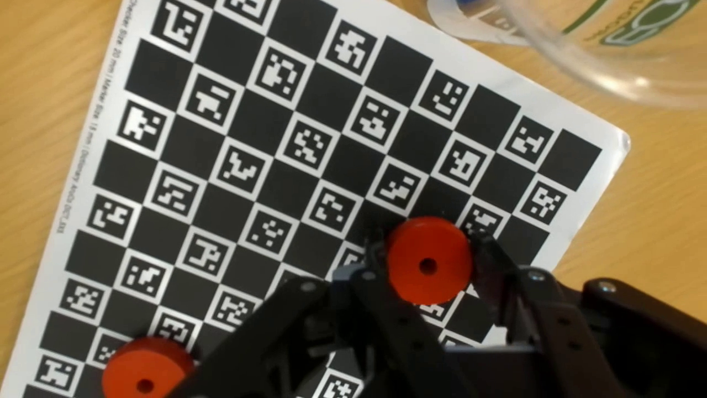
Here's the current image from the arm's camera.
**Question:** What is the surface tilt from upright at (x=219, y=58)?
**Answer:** 86 degrees

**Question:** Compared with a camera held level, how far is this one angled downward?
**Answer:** 72 degrees

